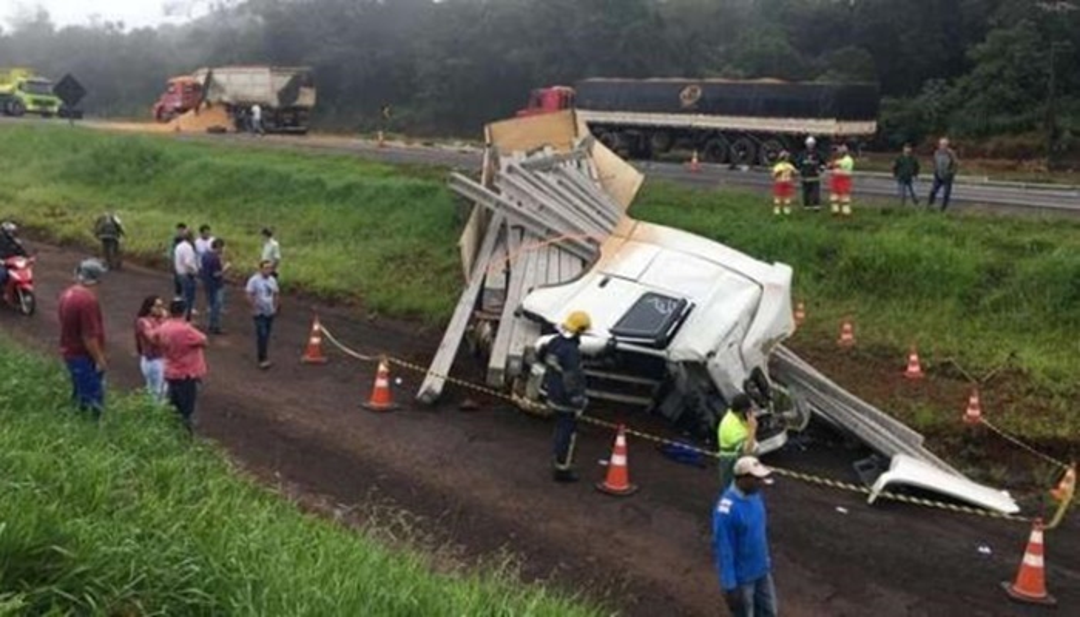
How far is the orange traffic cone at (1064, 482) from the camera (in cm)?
1076.2
